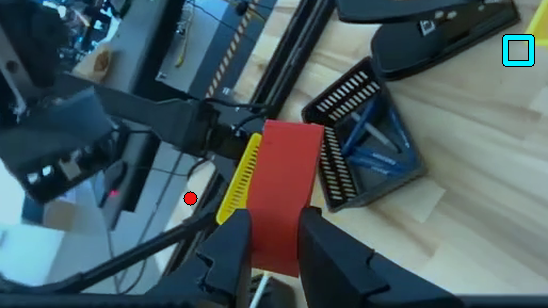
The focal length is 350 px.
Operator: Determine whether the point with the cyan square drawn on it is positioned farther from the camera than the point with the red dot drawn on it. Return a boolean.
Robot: false
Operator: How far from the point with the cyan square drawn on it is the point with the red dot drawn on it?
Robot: 61.1 cm
